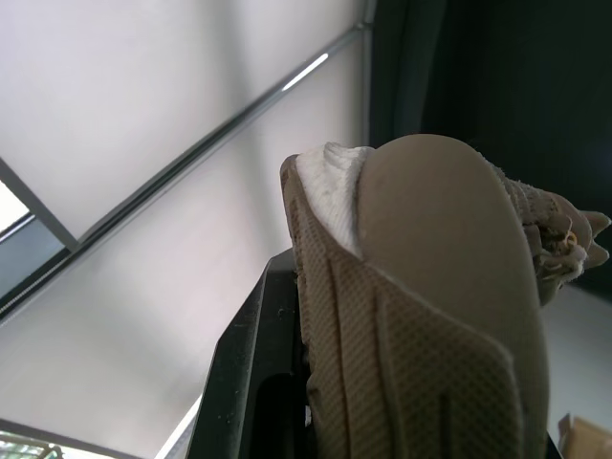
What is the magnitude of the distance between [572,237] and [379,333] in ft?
0.195

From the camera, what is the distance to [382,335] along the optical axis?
58 millimetres

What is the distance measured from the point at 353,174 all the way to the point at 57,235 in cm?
104.2

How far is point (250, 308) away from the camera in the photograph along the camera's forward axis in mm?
70

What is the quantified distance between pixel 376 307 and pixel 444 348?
0.037 ft

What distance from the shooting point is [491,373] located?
0.179ft

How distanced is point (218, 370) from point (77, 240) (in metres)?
1.074

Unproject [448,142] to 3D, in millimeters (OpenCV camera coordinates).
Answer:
(27, -17, 73)

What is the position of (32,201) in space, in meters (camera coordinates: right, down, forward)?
(-0.624, -0.063, 0.845)

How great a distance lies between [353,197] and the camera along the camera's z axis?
0.068m

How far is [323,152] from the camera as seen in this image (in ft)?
0.256

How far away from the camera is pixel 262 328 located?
0.218 feet

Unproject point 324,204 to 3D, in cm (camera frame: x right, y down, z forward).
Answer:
(0.3, -0.4, 6.6)

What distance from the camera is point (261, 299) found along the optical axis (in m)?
0.071

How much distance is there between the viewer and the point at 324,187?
69 millimetres

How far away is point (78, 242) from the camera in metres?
0.968
